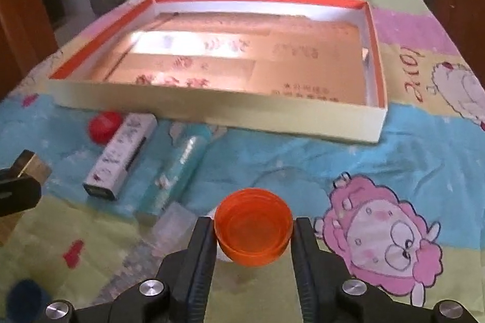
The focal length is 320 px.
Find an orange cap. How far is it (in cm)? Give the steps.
Location: (251, 222)
Edges: (253, 188), (253, 265)
Size in pixels = 265 − 188 = 77 px
Actual size ≈ 3.0 cm
Distance = focal length × actual size / size in pixels = 320 × 3.0 / 77 = 12.5 cm
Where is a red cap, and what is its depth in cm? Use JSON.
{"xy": [105, 124], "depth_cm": 23.6}
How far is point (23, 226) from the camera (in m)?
0.178
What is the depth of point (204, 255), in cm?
9.0
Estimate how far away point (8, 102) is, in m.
0.293
